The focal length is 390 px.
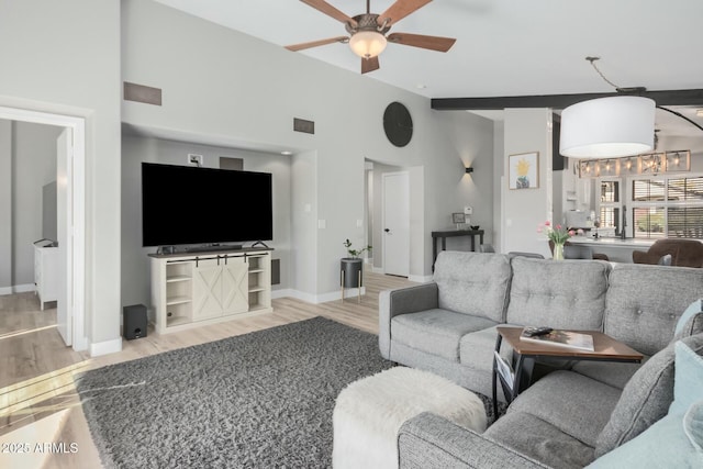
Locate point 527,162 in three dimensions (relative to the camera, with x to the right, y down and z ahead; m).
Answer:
(2.78, -1.14, 6.11)

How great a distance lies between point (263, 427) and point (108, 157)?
2.72 meters

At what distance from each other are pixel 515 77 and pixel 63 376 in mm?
5827

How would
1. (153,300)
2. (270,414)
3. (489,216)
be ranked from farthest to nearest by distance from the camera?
1. (489,216)
2. (153,300)
3. (270,414)

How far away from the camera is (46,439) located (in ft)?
6.91

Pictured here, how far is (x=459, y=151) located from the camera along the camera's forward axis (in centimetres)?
767

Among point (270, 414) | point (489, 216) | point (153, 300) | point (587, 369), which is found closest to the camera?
point (587, 369)

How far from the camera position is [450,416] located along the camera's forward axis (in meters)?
1.45

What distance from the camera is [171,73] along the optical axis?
3957mm

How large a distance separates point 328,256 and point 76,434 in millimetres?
3626

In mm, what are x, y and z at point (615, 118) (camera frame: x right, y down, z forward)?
(1569, -692, 2297)

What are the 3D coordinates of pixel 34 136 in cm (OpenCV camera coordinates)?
(-498, -154, 608)

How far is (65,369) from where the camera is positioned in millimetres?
3062

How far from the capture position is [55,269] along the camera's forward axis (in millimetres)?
4863

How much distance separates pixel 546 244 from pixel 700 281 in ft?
13.2

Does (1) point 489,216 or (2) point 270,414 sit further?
(1) point 489,216

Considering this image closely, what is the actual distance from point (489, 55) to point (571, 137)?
245 cm

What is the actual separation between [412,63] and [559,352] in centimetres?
433

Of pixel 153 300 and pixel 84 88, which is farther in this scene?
pixel 153 300

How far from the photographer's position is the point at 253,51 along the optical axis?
4.57 m

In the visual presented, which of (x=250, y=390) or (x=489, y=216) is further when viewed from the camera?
(x=489, y=216)

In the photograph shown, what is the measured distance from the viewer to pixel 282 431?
214cm

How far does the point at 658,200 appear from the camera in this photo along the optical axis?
8.30 m
